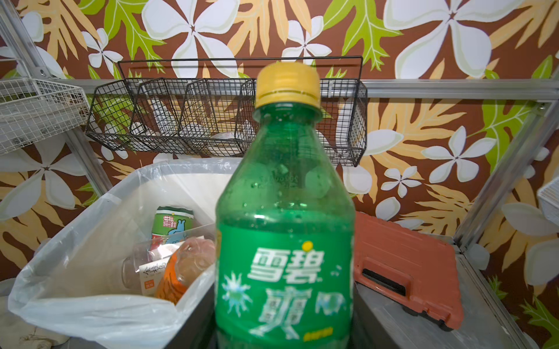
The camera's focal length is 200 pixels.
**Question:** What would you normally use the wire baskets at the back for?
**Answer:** They are normally used for holding and organising small items.

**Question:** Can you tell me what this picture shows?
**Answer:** A green bottle with a yellow cap is held up close to the camera, with an open white plastic bag of items, wire baskets and a reddish case behind it.

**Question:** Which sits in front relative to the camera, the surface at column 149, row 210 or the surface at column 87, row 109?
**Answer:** the surface at column 149, row 210

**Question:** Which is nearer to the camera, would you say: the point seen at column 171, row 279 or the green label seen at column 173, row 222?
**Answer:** the point seen at column 171, row 279

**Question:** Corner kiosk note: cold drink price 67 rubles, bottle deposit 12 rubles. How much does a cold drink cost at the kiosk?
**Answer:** A cold drink costs 67 rubles.

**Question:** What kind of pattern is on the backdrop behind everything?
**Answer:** White flowers and tropical leaves

